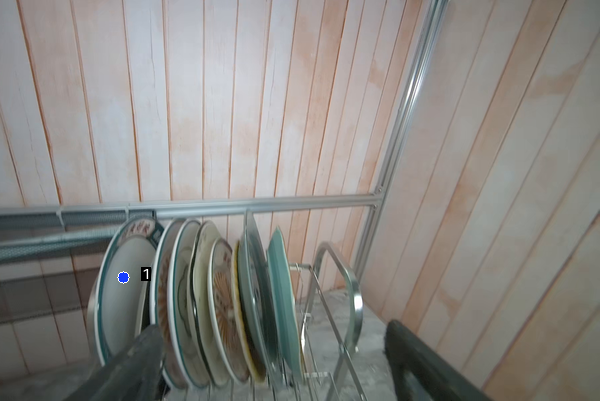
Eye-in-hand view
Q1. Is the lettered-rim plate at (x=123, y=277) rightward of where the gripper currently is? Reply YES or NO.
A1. NO

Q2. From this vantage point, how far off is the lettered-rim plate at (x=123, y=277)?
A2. 26.0 cm

